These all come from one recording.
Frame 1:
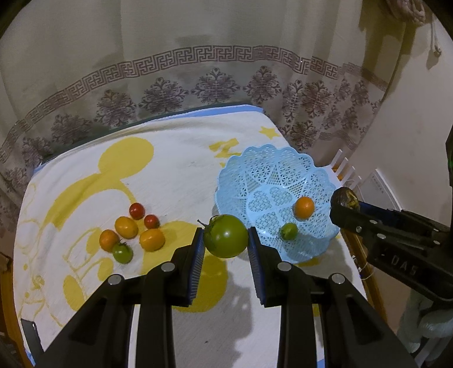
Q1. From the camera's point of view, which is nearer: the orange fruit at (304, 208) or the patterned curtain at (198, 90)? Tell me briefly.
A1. That would be the orange fruit.

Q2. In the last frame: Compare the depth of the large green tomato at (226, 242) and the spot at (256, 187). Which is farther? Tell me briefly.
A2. The spot at (256, 187) is further.

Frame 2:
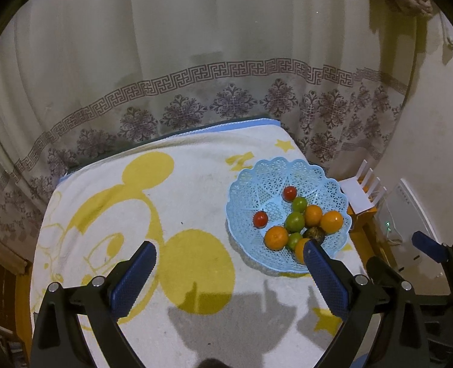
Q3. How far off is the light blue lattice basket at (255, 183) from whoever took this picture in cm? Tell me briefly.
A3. The light blue lattice basket at (255, 183) sits about 34.5 centimetres away.

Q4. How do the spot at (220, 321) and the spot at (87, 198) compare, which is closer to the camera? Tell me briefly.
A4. I'd say the spot at (220, 321).

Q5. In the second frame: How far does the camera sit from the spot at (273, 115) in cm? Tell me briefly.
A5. It's about 58.8 centimetres away.

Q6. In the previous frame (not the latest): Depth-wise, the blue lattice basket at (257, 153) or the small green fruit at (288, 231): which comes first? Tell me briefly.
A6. The small green fruit is nearer.

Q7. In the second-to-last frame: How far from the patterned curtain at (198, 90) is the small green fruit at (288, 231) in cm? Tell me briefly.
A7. Looks like 45.0 centimetres.

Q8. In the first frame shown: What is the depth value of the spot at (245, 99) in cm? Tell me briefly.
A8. About 53.5 centimetres from the camera.

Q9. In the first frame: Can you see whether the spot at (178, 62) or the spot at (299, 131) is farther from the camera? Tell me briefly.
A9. It's the spot at (299, 131).

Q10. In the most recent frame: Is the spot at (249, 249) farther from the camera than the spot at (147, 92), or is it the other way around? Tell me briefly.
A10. The spot at (147, 92) is the farther one.

